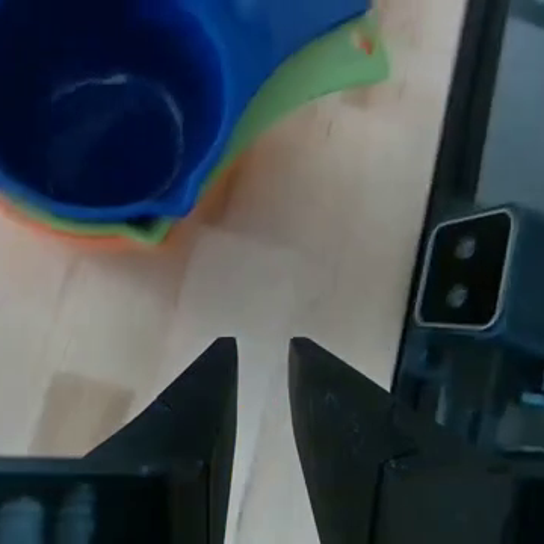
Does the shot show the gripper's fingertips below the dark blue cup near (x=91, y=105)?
yes
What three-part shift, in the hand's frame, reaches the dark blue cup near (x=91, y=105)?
left: 5.8 centimetres, up: 5.3 centimetres and forward: 8.9 centimetres
